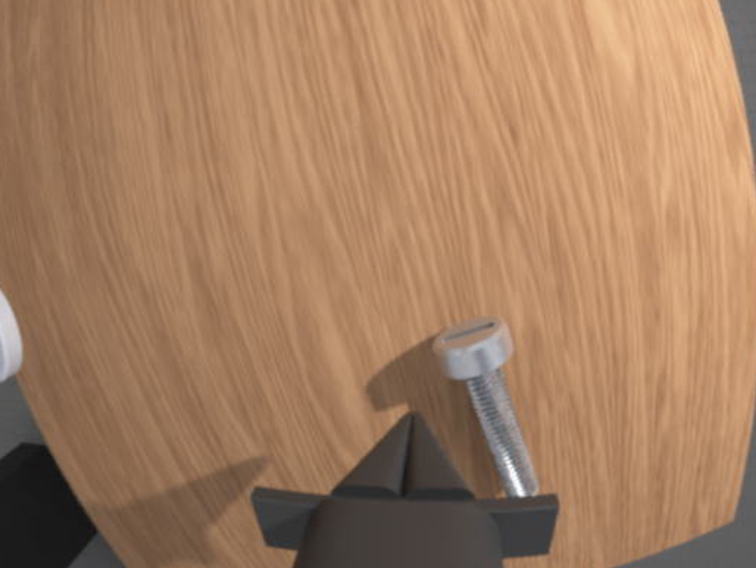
remaining TCP advance to the bolt in cm? Leave out the unit.

3.9

Which way and how far, horizontally and vertically, to line the fingers up with the point at (406,222) in cm?

0.6 to the left, then 6.8 up

Current distance from fingertips to the point at (411,128) in cm? Leave out the unit.

13.4

Do I correct left or right to get aligned with the bolt?

right

